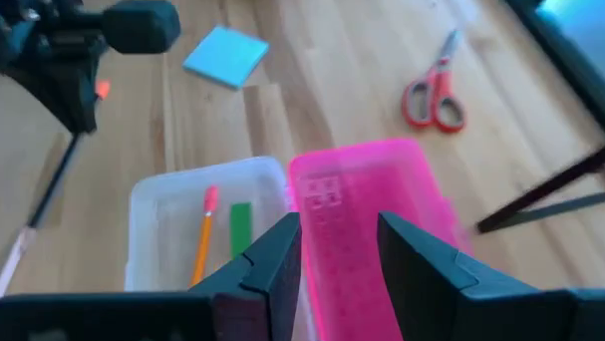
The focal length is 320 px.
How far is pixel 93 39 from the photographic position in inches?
8.81

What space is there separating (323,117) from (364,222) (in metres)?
0.13

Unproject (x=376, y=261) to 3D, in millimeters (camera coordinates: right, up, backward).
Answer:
(67, -83, -293)

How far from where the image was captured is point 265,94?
37.8 centimetres

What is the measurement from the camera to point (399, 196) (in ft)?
1.06

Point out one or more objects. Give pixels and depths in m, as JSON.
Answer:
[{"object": "lid", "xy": [367, 197], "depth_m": 0.321}]

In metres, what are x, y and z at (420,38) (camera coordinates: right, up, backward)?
(0.160, 0.179, -0.432)

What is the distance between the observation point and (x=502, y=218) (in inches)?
10.87

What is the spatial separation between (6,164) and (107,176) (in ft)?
0.33

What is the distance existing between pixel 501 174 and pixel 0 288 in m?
0.48

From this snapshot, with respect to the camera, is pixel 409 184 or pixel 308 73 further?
pixel 308 73

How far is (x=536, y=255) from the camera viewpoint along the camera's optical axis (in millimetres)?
303

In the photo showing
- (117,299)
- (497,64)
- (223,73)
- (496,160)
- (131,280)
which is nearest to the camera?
(117,299)

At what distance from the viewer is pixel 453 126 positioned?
0.36 meters

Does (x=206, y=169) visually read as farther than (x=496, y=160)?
No

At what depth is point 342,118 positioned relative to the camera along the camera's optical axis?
367mm

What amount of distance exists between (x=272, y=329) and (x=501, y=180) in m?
0.35

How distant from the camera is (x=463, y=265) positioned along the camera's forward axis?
67 millimetres
